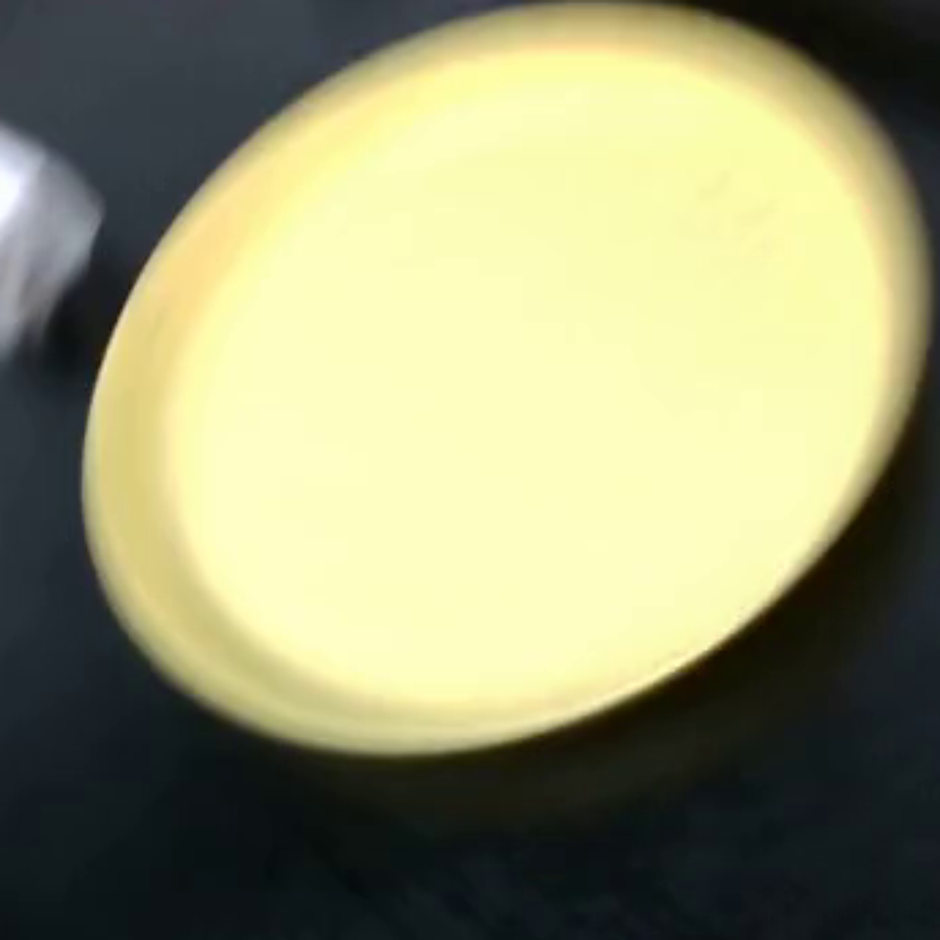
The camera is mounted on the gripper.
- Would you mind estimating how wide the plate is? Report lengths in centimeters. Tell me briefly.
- Around 19.9 centimetres across.
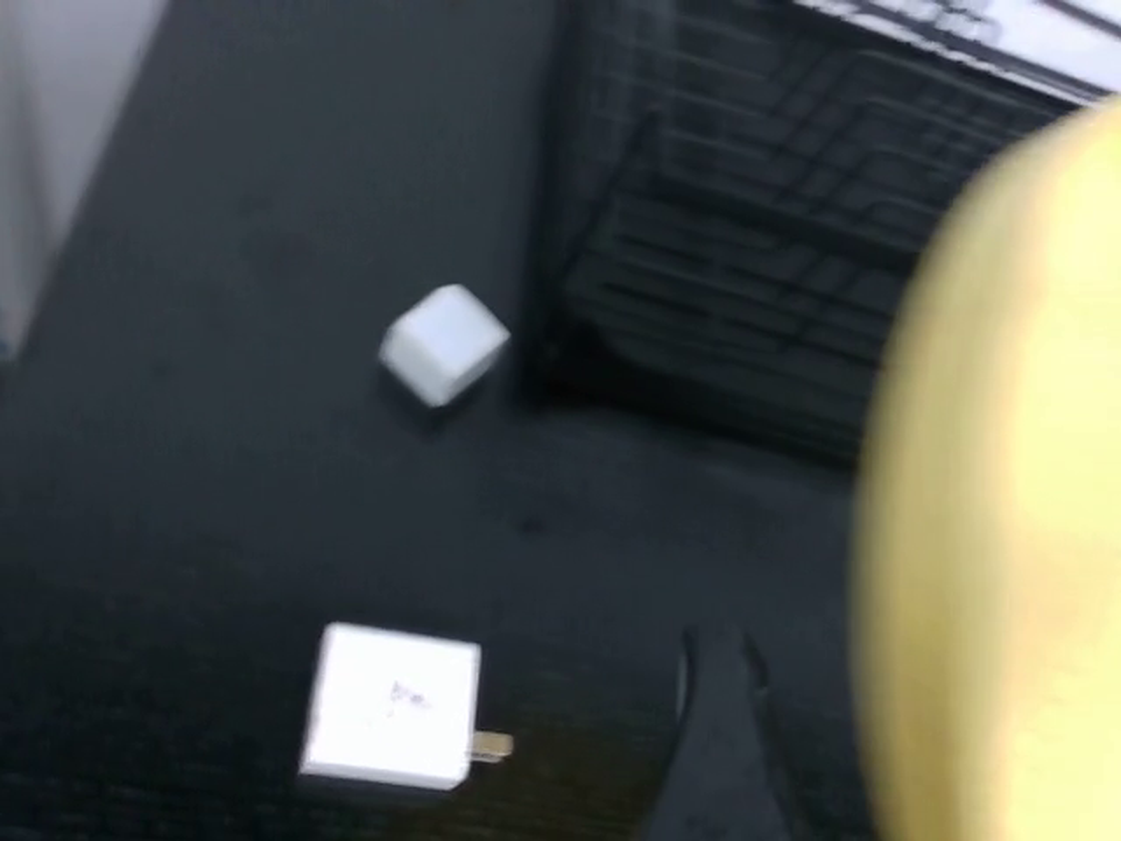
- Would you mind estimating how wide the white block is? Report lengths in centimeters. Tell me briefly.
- Around 5.7 centimetres across.
